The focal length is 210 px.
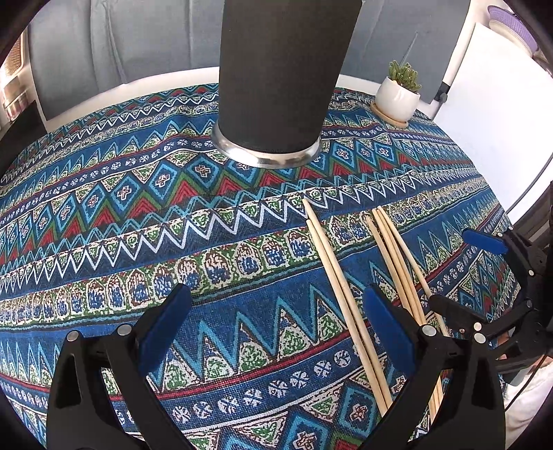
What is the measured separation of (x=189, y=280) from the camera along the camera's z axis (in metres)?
0.119

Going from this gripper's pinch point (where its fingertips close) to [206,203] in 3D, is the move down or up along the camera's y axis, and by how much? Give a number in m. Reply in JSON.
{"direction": "up", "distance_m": 0.052}

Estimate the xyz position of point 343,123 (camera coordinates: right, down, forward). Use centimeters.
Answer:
(9.4, -14.2, 26.2)

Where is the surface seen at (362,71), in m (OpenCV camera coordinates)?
(0.224, -0.401, 0.414)

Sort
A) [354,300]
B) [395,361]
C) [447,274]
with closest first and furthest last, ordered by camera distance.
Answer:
[395,361]
[354,300]
[447,274]

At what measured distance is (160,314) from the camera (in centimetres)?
7.8

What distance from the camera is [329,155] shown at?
210mm

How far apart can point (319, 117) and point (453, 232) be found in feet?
0.654

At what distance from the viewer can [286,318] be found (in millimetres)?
117

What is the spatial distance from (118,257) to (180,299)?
0.213 feet

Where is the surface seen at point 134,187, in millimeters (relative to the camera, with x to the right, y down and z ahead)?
(-121, -33, 151)

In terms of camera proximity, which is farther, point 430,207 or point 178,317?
point 430,207

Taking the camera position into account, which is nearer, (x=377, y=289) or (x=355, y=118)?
(x=377, y=289)

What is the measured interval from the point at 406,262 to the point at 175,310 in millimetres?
170

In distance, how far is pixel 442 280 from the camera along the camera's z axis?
0.146 metres

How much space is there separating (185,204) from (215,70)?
36.1 centimetres

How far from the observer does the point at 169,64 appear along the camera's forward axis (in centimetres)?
29.1

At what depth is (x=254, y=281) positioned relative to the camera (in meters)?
0.127

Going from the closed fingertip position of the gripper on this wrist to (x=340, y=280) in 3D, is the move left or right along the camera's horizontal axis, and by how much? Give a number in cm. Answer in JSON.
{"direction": "right", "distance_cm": 4.3}

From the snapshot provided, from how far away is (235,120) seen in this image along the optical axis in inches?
6.37

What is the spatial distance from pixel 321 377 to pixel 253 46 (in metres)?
0.212

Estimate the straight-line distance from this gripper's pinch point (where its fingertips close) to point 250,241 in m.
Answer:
0.032

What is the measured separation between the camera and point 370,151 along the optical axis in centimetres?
23.3

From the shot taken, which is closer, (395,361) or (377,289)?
(395,361)

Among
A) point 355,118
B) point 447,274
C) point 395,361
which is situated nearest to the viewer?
point 395,361

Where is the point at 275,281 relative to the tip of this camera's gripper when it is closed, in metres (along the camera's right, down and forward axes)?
(0.000, 0.000, -0.002)

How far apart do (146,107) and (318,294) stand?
0.308m
